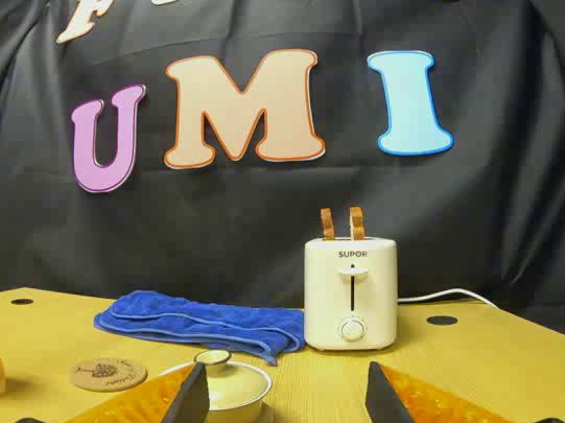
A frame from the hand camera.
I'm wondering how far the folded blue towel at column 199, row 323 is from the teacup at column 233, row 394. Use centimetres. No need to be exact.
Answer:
30
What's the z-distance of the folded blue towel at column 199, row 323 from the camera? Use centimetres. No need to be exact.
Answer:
49
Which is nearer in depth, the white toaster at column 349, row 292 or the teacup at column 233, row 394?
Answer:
teacup
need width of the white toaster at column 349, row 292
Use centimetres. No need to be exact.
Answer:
13
